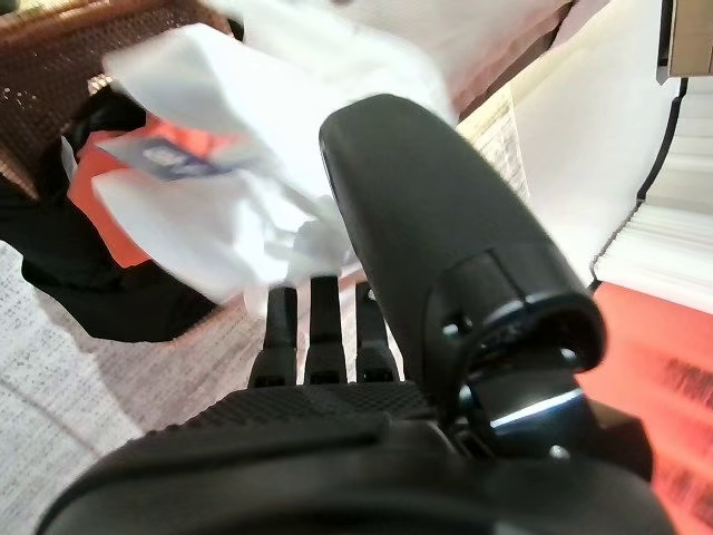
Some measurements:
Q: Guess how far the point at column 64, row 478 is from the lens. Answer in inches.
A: 28.3 inches
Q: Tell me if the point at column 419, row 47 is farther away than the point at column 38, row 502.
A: No
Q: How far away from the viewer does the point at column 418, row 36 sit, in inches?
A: 14.5 inches
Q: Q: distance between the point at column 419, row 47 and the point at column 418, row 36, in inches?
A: 0.4 inches
